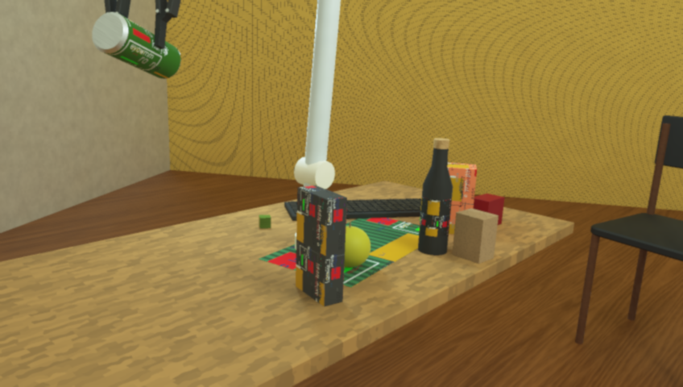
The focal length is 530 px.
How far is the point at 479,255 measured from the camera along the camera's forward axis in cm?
103.4

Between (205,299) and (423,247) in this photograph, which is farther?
(423,247)

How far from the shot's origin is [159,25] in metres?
0.726

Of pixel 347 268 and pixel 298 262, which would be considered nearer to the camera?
pixel 298 262

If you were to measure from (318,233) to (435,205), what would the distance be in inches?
12.66

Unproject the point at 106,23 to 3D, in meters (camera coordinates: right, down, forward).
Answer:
(-0.298, -0.215, 0.676)

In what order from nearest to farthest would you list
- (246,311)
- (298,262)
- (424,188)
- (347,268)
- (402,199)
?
(246,311), (298,262), (347,268), (424,188), (402,199)

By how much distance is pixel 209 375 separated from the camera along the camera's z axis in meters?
0.639

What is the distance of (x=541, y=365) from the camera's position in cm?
186.0

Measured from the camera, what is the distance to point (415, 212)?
134.2 cm

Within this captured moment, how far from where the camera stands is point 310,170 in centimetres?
101.4

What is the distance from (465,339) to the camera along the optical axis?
6.632 ft

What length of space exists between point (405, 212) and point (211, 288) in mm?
600

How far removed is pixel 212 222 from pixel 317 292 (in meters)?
0.483

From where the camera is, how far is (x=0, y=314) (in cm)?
76.7

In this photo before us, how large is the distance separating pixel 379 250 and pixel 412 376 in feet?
2.776

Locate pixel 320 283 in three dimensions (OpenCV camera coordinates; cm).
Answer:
(-3.2, 14.0, 83.0)
